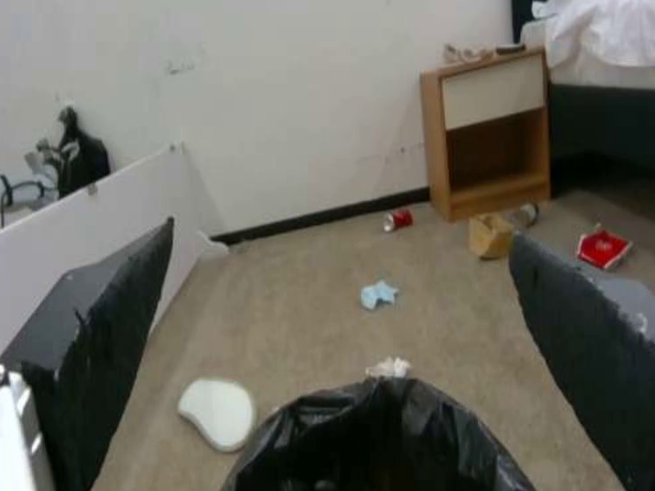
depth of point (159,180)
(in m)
~1.59 m

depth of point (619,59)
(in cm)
~120 cm

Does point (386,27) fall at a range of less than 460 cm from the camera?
Yep

